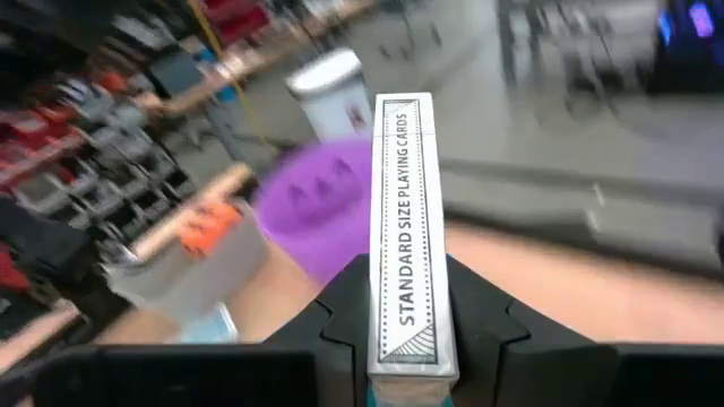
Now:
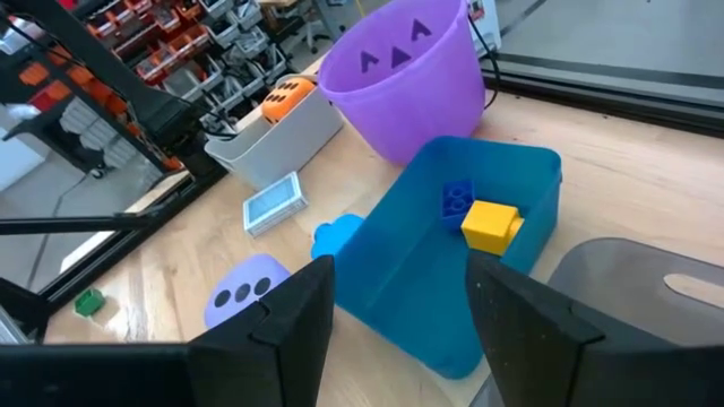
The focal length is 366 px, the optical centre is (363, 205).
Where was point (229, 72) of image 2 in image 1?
[103, 174]
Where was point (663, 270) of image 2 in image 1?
hidden
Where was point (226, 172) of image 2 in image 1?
[129, 305]
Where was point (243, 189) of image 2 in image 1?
[156, 324]
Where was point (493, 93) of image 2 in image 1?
hidden
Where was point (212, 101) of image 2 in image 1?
[81, 206]
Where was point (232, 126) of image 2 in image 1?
[130, 248]
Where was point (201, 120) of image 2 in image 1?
[102, 252]
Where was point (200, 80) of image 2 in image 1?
[65, 184]
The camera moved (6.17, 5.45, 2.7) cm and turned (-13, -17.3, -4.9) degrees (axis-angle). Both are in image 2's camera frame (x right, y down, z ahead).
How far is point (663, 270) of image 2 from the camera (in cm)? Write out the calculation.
In image 1: hidden, so can't triangulate
Depth by eye ~ 24.6 cm
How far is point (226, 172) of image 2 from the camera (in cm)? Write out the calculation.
In image 1: (129, 305)
Lens distortion: small
Without the rotation = (129, 305) rotated by (13, 17.3, 4.9) degrees = (264, 199)
Disparity in x = 264 - 226 = 38 px
Pixels from centre = 264 - 363 = -99 px
Depth = (focal length * move right - pixels from centre * move ahead) / disparity = (366 * 6.17 - (-99) * 2.7) / 38 = (2258.22 - (-267.3)) / 38 = 2525.52 / 38 = 66.5 cm
